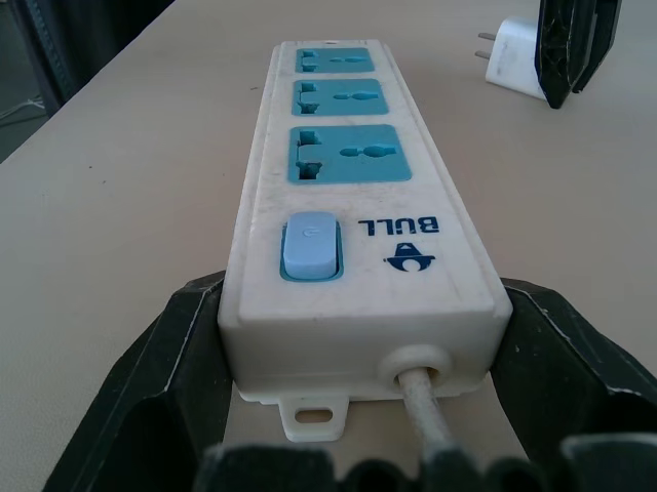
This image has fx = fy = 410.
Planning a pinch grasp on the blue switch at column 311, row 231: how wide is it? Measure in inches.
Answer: About 0.4 inches
